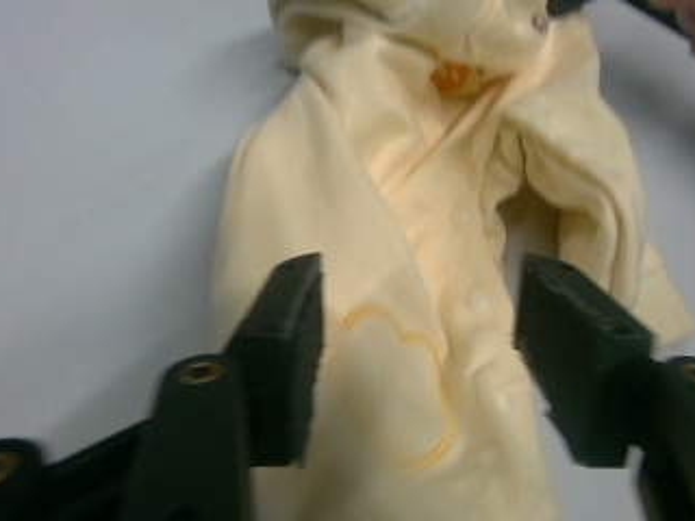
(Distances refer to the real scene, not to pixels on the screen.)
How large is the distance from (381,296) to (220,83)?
0.148 m

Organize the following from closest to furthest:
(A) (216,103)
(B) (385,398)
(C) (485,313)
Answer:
1. (B) (385,398)
2. (C) (485,313)
3. (A) (216,103)

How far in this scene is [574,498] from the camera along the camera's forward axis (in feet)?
0.576

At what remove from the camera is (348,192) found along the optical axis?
0.178m

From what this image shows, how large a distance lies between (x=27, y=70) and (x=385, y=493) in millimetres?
234

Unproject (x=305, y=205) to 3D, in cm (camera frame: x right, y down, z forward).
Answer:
(-1.5, -2.1, 17.8)

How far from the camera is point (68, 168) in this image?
0.199 m

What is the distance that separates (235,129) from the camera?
0.231m

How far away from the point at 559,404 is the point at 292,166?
137 mm

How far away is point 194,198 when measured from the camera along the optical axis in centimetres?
20.4

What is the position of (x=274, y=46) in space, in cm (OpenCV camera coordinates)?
(-4.1, -12.1, 26.9)

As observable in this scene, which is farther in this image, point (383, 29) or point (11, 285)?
point (383, 29)

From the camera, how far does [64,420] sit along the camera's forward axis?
0.151 meters

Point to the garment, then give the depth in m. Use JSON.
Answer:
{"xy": [409, 196], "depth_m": 0.214}

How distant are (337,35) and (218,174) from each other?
0.287ft

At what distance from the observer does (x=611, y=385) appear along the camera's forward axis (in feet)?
0.225

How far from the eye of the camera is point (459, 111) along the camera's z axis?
9.39 inches

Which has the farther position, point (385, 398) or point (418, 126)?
point (418, 126)
